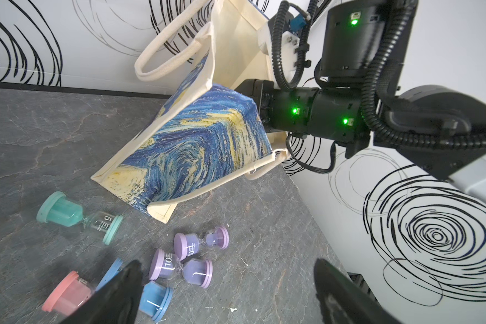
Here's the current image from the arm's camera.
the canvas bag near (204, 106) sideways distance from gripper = 1.0 inches to the left
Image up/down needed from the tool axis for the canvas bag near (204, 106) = Up
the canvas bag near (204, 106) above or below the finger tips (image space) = Above
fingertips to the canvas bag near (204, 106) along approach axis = 5.5 inches
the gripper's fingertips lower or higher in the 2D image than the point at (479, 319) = Higher
